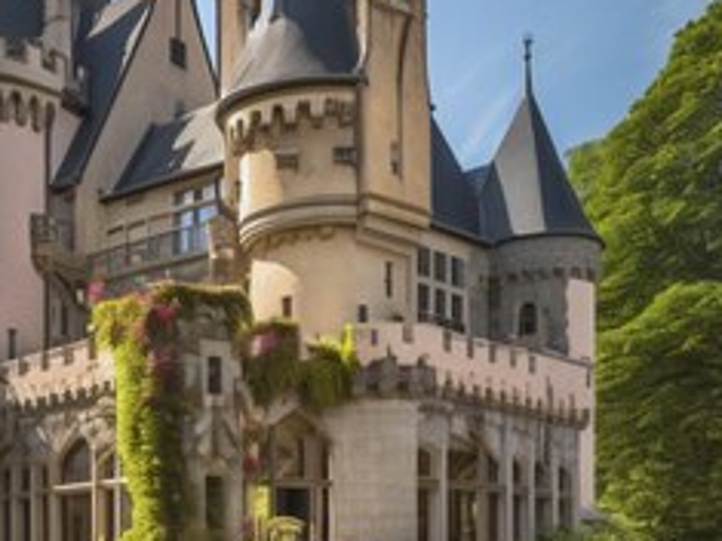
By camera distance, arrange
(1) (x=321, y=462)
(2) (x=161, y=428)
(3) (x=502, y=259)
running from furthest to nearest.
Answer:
1. (3) (x=502, y=259)
2. (1) (x=321, y=462)
3. (2) (x=161, y=428)

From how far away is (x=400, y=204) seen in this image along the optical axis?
3074cm

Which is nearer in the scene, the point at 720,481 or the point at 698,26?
the point at 720,481

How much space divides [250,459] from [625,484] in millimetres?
14448

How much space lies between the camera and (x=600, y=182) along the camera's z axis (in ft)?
136

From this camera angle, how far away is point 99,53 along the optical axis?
40819mm

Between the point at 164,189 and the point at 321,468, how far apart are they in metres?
11.2

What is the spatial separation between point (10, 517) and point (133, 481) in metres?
11.1

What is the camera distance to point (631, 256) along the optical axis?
38442 millimetres

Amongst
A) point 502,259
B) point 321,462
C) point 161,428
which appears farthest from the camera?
point 502,259

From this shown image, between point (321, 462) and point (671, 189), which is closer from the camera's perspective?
point (321, 462)

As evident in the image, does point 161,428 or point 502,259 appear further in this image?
point 502,259

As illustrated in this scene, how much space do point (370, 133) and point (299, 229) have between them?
288cm

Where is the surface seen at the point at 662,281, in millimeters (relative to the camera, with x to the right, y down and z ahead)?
(8931, 379, 37692)

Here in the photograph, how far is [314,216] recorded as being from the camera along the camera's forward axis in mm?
29632

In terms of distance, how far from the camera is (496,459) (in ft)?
99.5

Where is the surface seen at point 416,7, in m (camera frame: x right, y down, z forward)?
(1.33, -6.73, 32.00)

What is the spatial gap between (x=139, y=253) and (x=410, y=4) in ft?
34.2

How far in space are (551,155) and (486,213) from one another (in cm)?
258

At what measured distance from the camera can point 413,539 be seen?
2756cm

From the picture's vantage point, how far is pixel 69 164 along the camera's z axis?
37704 millimetres

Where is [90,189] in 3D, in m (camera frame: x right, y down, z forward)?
(-8.39, -2.54, 36.84)

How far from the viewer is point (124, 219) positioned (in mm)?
36435
